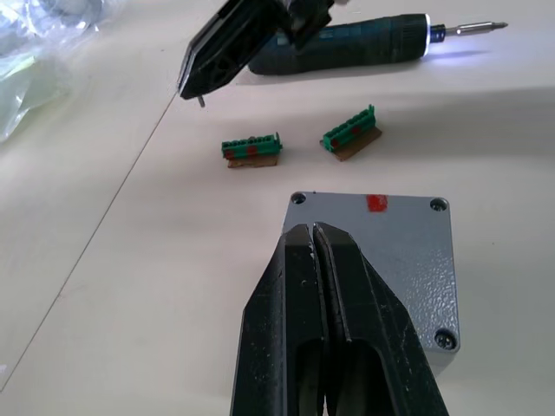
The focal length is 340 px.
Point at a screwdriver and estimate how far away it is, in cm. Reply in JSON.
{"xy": [401, 38], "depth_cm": 29.4}
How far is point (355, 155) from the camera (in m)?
0.27
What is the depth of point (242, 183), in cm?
27.1
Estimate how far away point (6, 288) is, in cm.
25.2
